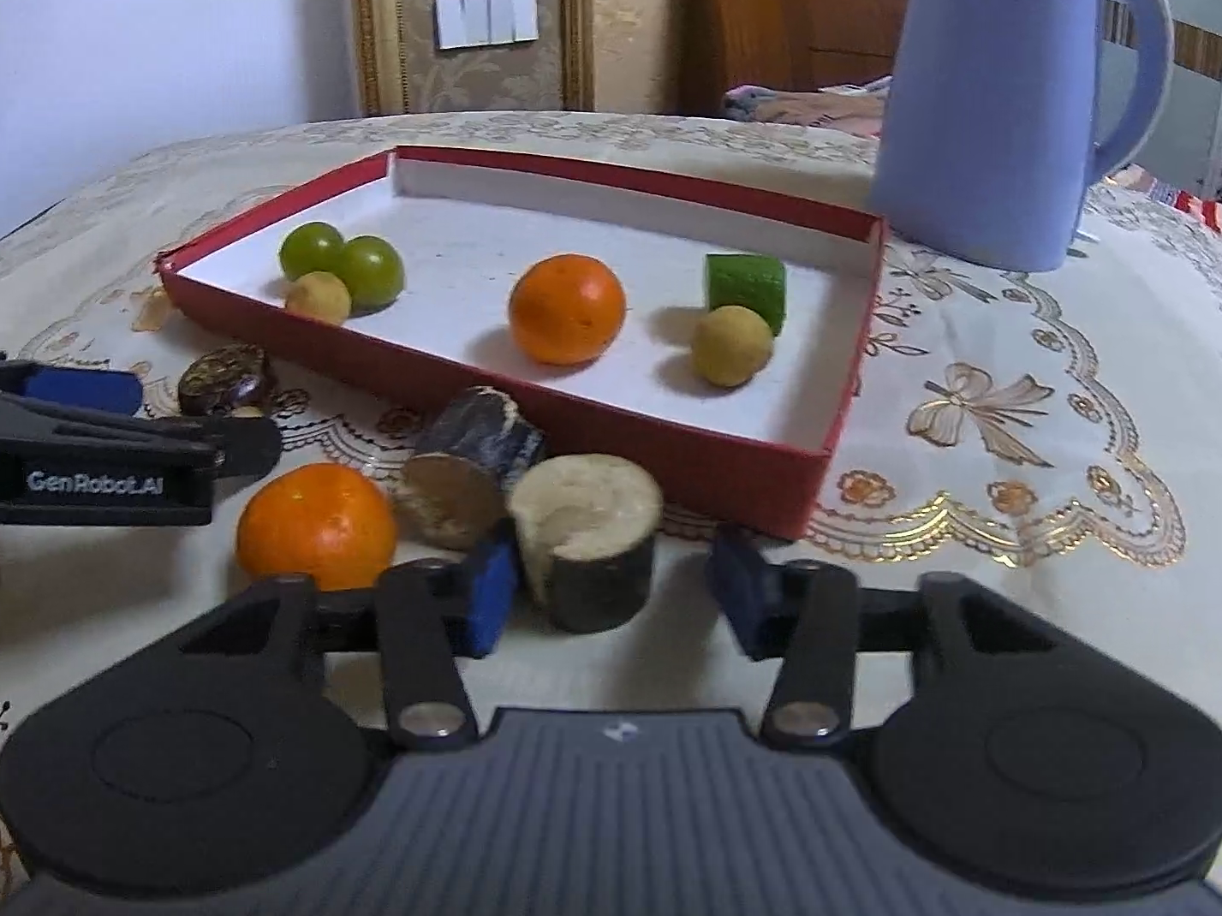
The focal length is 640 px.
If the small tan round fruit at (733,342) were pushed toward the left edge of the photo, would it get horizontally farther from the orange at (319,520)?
no
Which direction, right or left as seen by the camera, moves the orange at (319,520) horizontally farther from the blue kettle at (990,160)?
left
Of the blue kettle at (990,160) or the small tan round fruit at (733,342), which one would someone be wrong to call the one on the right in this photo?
the small tan round fruit
